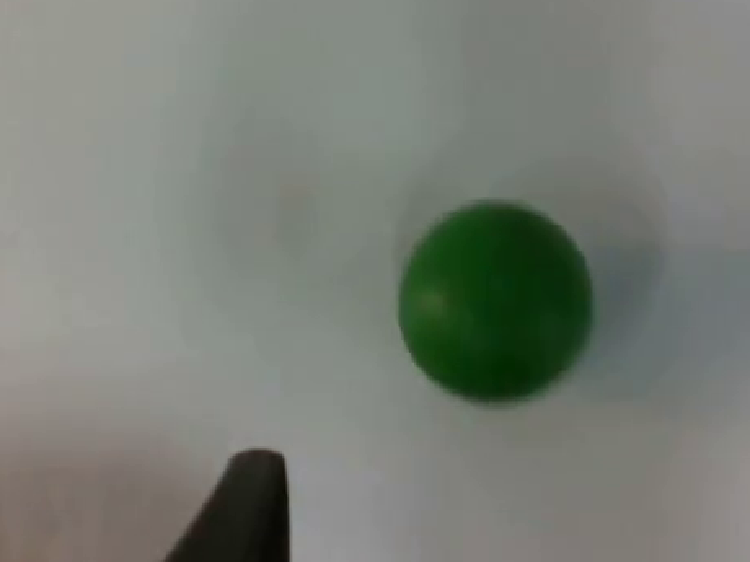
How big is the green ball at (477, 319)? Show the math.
True span ≈ 4.2 cm
Endpoints: (426, 372), (564, 233)
Apparent span = √((564 - 426)² + (372 - 233)²) = 196 px
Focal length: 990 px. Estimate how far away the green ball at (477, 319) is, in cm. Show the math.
Depth = focal length · true span / apparent span = 990 · 4.2 / 196 = 21.2 cm
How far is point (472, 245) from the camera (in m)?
0.207
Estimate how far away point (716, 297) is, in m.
0.243
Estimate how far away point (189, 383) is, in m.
0.247
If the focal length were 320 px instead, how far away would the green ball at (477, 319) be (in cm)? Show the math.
Depth = focal length · true span / apparent span = 320 · 4.2 / 196 = 6.9 cm
